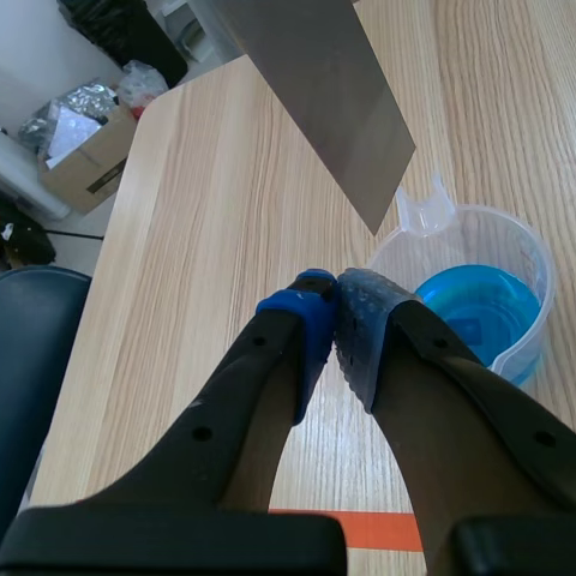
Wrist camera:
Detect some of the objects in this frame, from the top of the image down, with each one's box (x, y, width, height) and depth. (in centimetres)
- black trash bag: [58, 0, 129, 88], 199.2 cm
- clear plastic bag: [116, 60, 52, 59], 197.6 cm
- cardboard box: [38, 106, 99, 108], 199.4 cm
- clear plastic measuring cup: [367, 179, 189, 205], 26.7 cm

